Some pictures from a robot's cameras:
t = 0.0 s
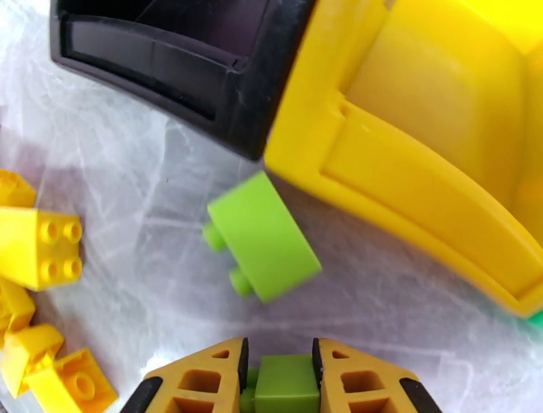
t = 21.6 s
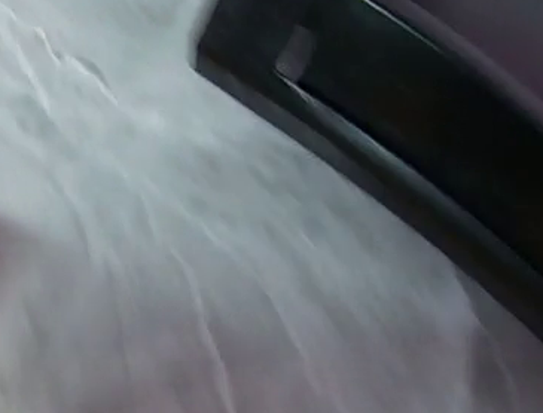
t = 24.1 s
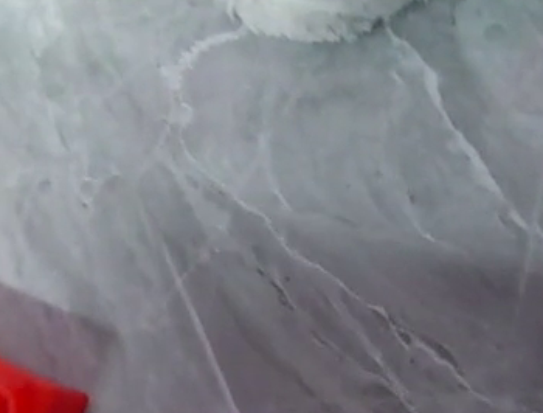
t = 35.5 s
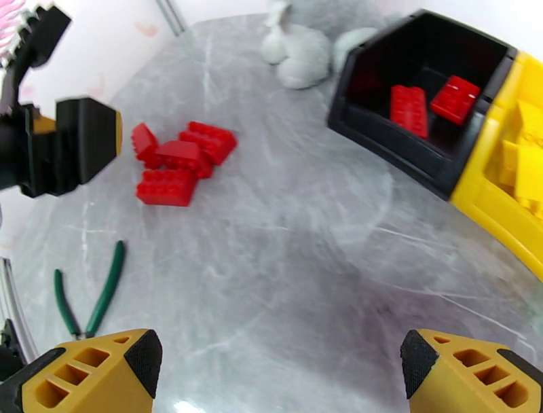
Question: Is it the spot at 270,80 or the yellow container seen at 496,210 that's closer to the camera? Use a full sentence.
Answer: Between the spot at 270,80 and the yellow container seen at 496,210, the lens is nearest to the yellow container seen at 496,210.

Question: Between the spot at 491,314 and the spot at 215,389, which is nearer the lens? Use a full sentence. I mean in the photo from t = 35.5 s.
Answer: Comparing the spot at 215,389 and the spot at 491,314, the smaller distance from the camera belongs to the spot at 491,314.

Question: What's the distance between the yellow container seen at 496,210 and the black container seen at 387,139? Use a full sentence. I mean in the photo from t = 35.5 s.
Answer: Measured in 3D, the distance from the yellow container seen at 496,210 to the black container seen at 387,139 is 9.5 centimeters.

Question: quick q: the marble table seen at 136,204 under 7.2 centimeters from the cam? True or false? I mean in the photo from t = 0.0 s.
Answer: false

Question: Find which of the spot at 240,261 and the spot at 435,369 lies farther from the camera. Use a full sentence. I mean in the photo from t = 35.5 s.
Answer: From the camera's viewpoint, the farther of the spot at 240,261 and the spot at 435,369 is the spot at 240,261.

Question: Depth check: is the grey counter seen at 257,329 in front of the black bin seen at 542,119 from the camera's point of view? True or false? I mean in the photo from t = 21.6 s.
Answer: false

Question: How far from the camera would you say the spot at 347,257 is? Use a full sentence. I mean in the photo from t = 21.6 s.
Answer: Relative to the camera, the spot at 347,257 sits at a depth of 11.8 centimeters.

